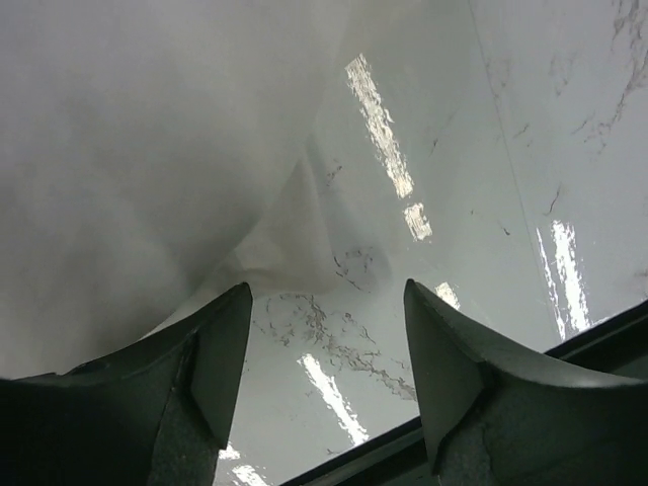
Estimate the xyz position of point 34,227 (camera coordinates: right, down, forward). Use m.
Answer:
(-0.098, -0.006, 0.131)

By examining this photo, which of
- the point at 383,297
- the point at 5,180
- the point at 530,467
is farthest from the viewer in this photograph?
the point at 383,297

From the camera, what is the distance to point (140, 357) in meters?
0.081

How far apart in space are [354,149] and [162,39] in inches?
2.71

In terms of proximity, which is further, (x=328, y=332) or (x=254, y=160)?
(x=328, y=332)

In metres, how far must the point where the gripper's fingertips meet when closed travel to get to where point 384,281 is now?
0.029

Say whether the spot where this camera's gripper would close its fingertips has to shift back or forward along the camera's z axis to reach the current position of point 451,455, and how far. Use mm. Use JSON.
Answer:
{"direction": "back", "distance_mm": 56}

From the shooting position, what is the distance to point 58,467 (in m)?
0.051

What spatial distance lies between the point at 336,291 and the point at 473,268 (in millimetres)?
60

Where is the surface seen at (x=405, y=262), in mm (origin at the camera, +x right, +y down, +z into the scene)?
(31, 7, 162)

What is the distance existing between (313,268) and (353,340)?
41 mm

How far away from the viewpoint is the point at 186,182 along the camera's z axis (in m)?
0.134

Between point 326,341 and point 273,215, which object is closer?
point 273,215

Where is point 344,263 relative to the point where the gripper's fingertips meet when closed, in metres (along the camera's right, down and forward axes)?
(0.008, -0.011, 0.008)

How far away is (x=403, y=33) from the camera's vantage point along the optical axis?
12.8 cm

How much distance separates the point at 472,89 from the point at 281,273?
0.097 metres

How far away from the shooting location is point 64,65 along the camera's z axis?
0.114 meters

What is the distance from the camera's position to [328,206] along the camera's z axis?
0.147 metres

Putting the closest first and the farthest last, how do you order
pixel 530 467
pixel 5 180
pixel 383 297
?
pixel 530 467
pixel 5 180
pixel 383 297

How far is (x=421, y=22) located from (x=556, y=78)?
0.185 ft

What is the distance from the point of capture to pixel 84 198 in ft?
0.426

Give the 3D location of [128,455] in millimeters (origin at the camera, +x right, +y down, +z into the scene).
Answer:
(-33, 34, 64)

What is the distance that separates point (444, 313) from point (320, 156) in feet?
0.222

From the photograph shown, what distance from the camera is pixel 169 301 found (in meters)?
0.150

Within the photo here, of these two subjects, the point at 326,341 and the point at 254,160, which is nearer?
the point at 254,160

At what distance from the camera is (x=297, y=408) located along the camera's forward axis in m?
0.183

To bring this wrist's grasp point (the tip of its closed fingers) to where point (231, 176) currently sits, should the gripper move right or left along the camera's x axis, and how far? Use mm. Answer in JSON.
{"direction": "left", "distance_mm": 32}
